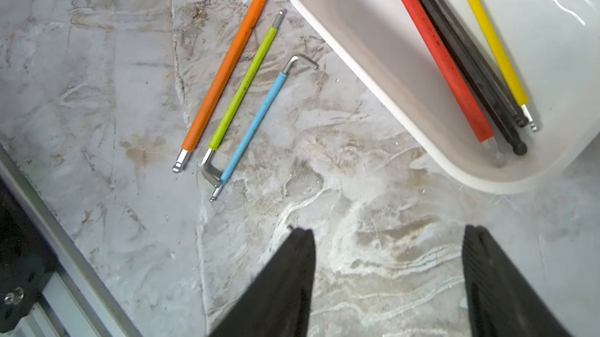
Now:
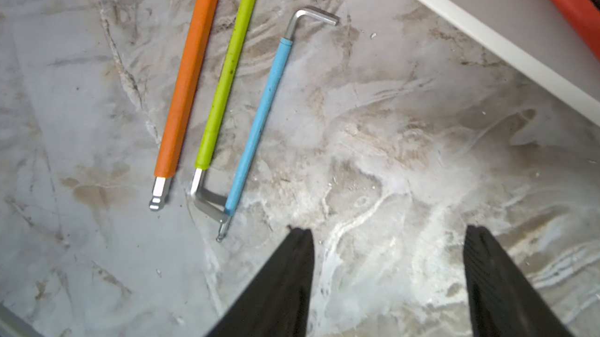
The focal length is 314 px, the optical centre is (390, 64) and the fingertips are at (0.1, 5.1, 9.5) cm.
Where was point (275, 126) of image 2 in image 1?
[264, 129]
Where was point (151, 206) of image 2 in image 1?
[173, 169]
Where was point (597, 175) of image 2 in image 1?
[461, 198]
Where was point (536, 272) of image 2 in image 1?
[412, 260]
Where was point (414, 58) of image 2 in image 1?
[359, 99]
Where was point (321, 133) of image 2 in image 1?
[292, 139]
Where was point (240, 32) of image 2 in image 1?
[256, 63]
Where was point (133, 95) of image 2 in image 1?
[180, 93]
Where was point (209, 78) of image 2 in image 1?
[230, 90]
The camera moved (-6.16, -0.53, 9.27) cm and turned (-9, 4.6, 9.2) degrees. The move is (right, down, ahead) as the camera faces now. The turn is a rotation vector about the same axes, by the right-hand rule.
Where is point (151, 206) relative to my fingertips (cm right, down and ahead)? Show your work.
In image 1: (173, 169)
Lens distortion: small
Without the rotation = (173, 169) rotated by (9, -4.6, -9.2) degrees = (162, 156)
Shift in y = 156 - 206 = -50 px
Pixels from centre = 156 - 64 = 92 px
Depth = (focal length * move down - pixels from centre * move ahead) / shift = (314 * (-0.53) - 92 * 9.27) / (-50) = (-166.42 - 852.84) / (-50) = -1019.26 / (-50) = 20.4 cm
Right of the camera ~ -15.6 cm
Down from the camera ~ 8.6 cm
From the fingertips = (right, down, depth) - fingertips = (-15.6, 8.6, 20.4) - (0.1, 5.1, 9.5) = (-15.7, 3.5, 10.9) cm
If I closed now, would that point be between the fingertips? no
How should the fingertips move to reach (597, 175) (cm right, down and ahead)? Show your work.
In image 1: (461, 198)
Lens distortion: small
Without the rotation = (461, 198) rotated by (9, -4.6, -9.2) degrees = (447, 131)
Shift in x = 447 - 597 = -150 px
Pixels from centre = 447 - 390 = 57 px
Depth = (focal length * move right - pixels from centre * move ahead) / shift = (314 * (-6.16) - 57 * 9.27) / (-150) = (-1934.24 - 528.39) / (-150) = -2462.63 / (-150) = 16.4 cm
Right of the camera ~ 10.9 cm
Down from the camera ~ 5.4 cm
From the fingertips = (right, down, depth) - fingertips = (10.9, 5.4, 16.4) - (0.1, 5.1, 9.5) = (10.8, 0.3, 6.9) cm
If I closed now, would that point be between the fingertips? no
